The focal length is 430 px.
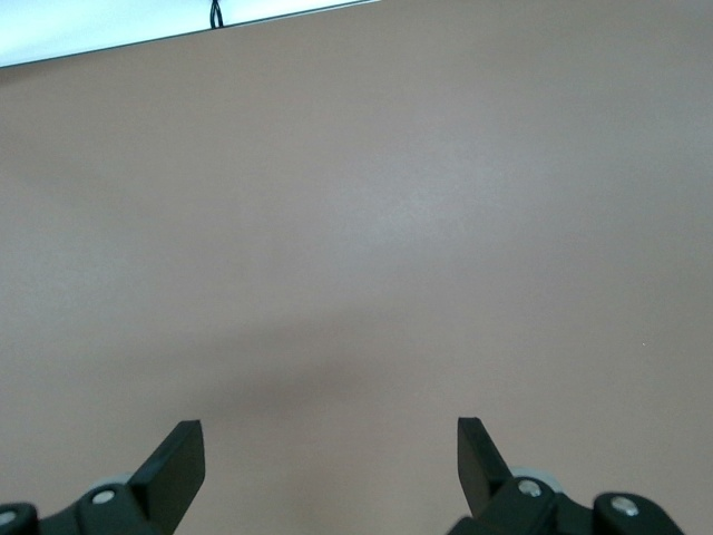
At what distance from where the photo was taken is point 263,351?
662mm

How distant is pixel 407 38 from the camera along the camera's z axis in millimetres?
644

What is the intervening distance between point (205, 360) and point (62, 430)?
0.254m

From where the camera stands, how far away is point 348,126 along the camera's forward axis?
64.9cm

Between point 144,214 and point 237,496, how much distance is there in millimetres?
460

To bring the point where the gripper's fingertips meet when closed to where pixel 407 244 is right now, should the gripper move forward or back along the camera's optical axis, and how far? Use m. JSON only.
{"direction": "forward", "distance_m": 0.489}

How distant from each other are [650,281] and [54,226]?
0.918 m

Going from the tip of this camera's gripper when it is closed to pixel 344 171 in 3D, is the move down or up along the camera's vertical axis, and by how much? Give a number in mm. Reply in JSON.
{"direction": "up", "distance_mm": 208}

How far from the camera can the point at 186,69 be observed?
0.653m

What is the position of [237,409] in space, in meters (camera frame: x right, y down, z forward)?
(-0.188, 0.217, 0.665)

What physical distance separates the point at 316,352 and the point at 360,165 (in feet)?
0.958

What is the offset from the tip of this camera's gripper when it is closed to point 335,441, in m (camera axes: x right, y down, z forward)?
(-0.025, 0.206, 0.499)

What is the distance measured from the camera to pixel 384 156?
0.649m

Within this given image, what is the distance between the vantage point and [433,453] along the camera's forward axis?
0.659 m

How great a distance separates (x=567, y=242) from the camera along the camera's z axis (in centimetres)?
64.8

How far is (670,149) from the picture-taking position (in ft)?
2.101

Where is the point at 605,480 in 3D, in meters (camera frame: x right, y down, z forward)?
(0.377, 0.324, 0.654)

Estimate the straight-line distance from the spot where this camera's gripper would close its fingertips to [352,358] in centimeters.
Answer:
50.1

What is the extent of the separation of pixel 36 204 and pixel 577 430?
0.904 metres

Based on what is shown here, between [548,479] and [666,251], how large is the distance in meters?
0.391

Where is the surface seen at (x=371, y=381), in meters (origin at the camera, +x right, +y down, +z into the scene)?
(0.019, 0.172, 0.659)

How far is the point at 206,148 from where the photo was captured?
655 millimetres
